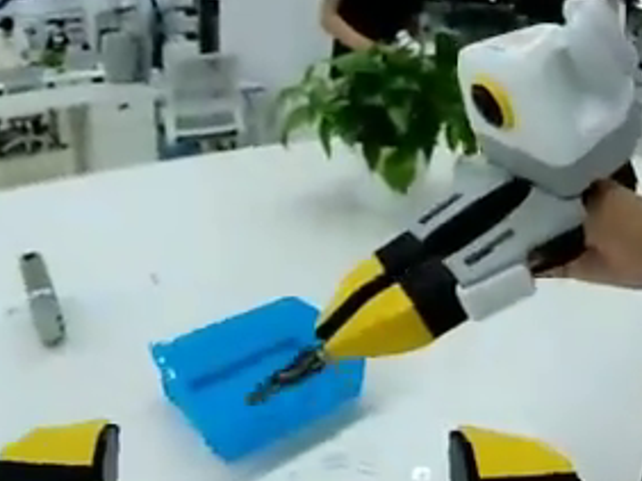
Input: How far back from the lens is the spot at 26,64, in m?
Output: The spot at 26,64 sits about 4.10 m away.
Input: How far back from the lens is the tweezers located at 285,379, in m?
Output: The tweezers located at 285,379 sits about 0.23 m away.
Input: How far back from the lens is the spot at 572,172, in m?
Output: The spot at 572,172 sits about 0.18 m away.
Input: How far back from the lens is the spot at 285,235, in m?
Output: The spot at 285,235 sits about 0.77 m away.
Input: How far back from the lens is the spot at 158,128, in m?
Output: The spot at 158,128 sits about 2.82 m away.
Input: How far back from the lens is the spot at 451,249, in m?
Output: The spot at 451,249 sits about 0.24 m away.
